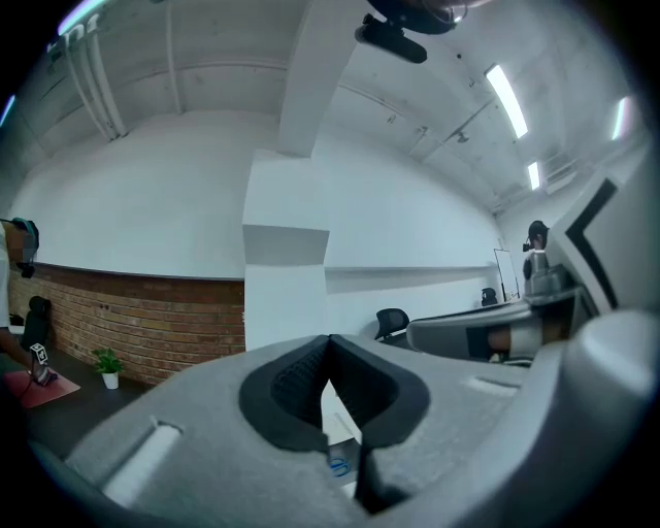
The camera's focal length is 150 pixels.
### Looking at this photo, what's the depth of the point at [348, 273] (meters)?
Around 1.101 meters.

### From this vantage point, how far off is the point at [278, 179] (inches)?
Around 29.1 inches.

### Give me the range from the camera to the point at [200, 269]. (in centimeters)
Around 66.8 centimeters.

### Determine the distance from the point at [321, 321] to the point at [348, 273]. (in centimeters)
Around 43.4 centimeters.

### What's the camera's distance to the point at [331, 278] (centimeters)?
Around 104.7 centimeters.

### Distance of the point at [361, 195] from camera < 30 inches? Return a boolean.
False

